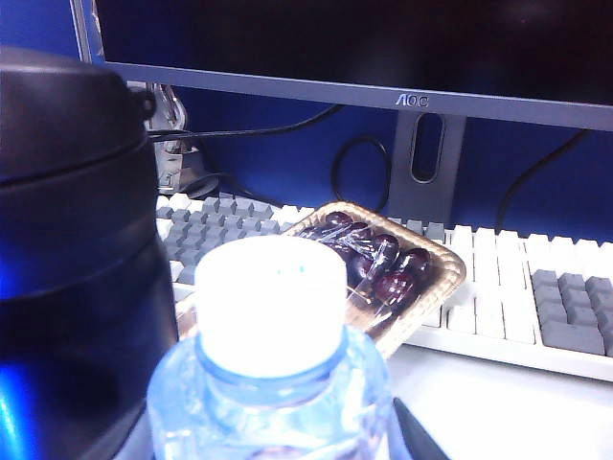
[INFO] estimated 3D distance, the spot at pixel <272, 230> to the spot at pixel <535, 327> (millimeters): 231
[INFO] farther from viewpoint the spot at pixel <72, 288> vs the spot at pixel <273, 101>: spot at pixel <273, 101>
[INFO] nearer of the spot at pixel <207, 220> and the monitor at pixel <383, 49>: monitor at pixel <383, 49>
